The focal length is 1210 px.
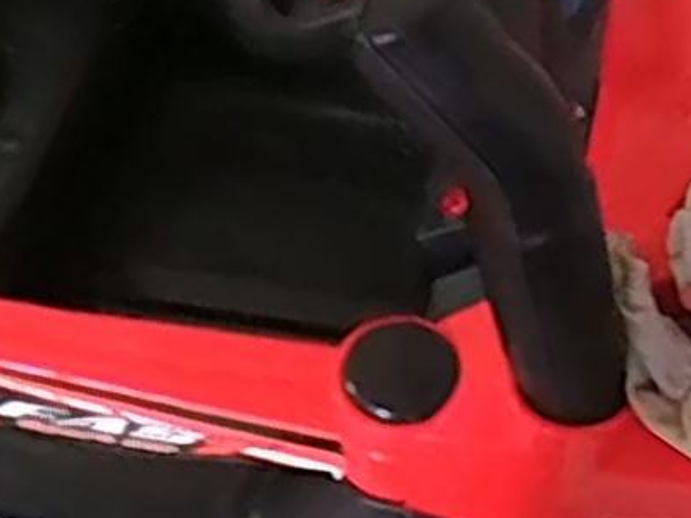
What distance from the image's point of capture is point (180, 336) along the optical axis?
479mm

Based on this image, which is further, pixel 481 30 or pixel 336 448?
pixel 336 448

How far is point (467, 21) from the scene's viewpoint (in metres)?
0.324

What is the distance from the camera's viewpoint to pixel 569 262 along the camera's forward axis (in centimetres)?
36.8

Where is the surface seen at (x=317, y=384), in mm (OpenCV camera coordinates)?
(-10, 47, 460)

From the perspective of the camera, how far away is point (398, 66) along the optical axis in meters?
0.323

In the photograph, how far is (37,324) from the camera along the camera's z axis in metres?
0.479

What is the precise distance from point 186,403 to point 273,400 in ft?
0.106

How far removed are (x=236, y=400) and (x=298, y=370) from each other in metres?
0.026

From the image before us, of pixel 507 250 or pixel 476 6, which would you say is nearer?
pixel 476 6

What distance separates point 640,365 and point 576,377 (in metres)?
0.027

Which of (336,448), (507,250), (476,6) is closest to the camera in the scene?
(476,6)

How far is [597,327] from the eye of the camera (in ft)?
1.287

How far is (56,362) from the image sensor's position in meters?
0.471

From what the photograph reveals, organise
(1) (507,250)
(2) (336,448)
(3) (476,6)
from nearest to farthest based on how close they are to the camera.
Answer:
(3) (476,6) < (1) (507,250) < (2) (336,448)

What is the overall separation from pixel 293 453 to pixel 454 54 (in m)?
0.203

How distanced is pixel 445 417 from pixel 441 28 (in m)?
0.168

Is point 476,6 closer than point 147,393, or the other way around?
point 476,6

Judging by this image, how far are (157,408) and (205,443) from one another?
2.6 centimetres

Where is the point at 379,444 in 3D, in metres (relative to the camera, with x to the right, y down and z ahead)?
(0.013, 0.068, 0.445)

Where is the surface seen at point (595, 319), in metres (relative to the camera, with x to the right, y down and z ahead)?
(0.081, 0.020, 0.389)

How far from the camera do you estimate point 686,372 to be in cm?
40.5

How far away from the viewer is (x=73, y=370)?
47.0cm
